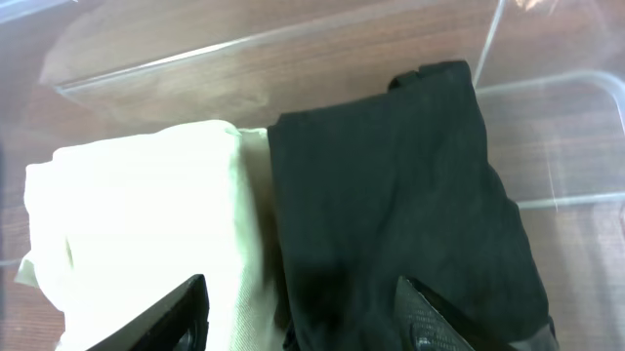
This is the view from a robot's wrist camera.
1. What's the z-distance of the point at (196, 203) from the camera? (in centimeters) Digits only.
14.6
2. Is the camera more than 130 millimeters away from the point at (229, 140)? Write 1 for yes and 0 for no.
1
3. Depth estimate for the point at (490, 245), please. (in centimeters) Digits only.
12.2
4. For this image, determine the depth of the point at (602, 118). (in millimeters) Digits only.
171
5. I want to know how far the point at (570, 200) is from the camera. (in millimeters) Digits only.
171
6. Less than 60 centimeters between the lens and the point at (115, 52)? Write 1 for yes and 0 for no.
1
